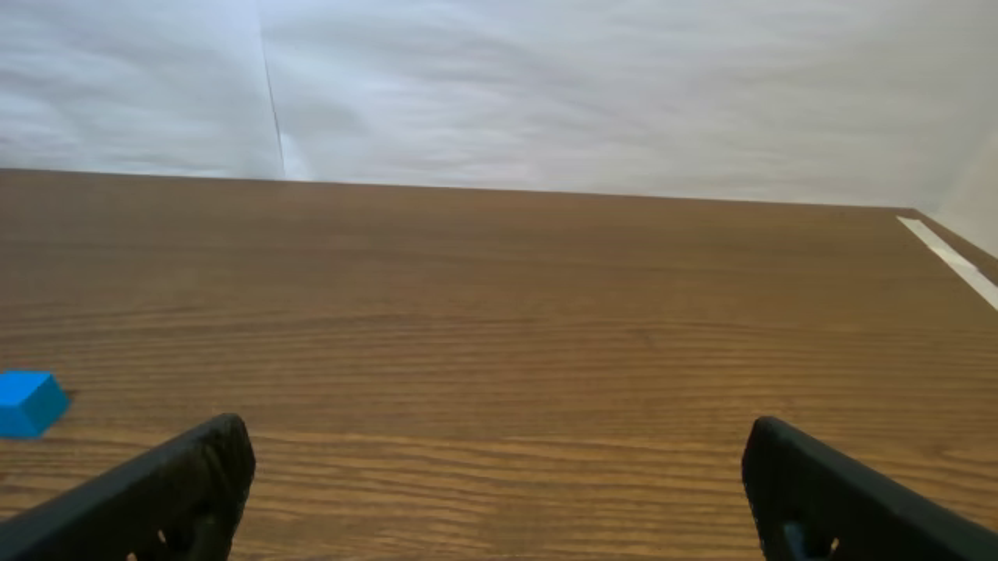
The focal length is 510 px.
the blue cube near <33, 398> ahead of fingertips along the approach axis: 14.6 centimetres
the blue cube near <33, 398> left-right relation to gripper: Left
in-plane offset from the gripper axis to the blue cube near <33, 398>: 26.7 centimetres left, 12.0 centimetres down
